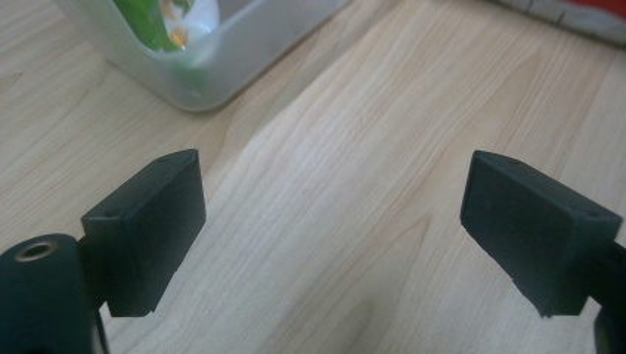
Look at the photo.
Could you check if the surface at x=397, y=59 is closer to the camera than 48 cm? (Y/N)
Y
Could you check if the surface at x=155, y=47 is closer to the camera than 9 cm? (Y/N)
N
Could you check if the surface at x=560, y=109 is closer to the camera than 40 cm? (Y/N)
Y
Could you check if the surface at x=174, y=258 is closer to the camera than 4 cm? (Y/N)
N
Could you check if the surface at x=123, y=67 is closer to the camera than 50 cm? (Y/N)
Y
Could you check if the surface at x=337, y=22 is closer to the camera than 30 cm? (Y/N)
Y
